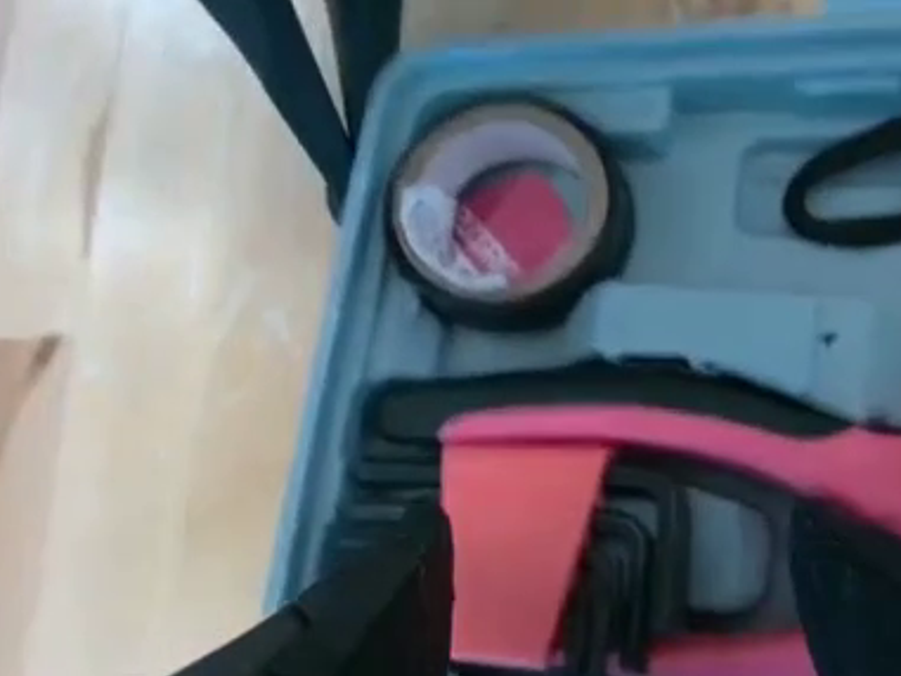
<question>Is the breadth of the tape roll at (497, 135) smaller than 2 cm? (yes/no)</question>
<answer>No.</answer>
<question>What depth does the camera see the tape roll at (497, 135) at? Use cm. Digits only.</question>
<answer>14.3</answer>
